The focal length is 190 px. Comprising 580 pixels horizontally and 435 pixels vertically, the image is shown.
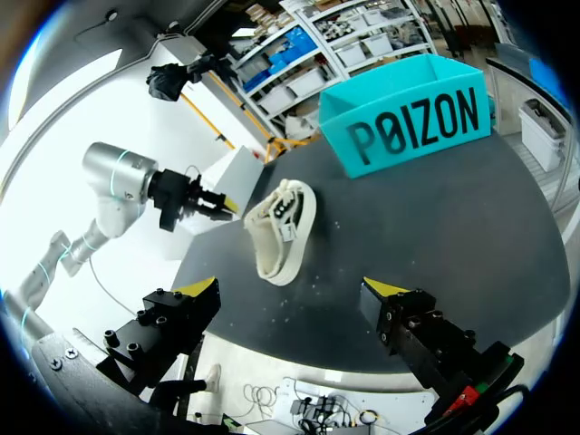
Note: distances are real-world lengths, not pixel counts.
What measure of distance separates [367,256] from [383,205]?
0.107 meters

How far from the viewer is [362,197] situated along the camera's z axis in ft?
1.246

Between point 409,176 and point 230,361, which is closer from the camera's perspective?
point 409,176

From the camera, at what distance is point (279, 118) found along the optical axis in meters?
2.581

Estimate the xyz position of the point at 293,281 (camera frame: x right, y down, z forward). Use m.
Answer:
(0.004, 0.129, 0.358)

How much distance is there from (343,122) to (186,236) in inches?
67.85

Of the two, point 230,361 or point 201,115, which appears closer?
point 230,361

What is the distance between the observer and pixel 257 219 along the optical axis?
38.7 centimetres

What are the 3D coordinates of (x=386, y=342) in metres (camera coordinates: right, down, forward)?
(0.045, 0.059, 0.067)

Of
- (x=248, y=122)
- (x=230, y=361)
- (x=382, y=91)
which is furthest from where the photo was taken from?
(x=248, y=122)

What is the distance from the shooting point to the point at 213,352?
1.240 meters

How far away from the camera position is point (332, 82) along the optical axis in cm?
177.0

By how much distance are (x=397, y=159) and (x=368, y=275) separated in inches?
10.05

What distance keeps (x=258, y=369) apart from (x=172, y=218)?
120.8 centimetres

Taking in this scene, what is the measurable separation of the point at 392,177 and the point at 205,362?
6.294 ft

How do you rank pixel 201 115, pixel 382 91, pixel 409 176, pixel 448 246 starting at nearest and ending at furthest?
pixel 448 246 → pixel 409 176 → pixel 382 91 → pixel 201 115

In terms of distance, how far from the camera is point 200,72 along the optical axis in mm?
1467

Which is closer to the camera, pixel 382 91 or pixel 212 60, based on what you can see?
pixel 382 91

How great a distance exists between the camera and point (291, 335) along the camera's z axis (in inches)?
11.13

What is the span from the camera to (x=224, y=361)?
1132mm

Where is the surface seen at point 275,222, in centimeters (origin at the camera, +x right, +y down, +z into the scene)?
(-3.0, 1.4, 36.1)

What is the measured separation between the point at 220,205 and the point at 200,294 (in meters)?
0.310

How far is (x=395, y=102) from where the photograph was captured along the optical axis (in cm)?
26.6
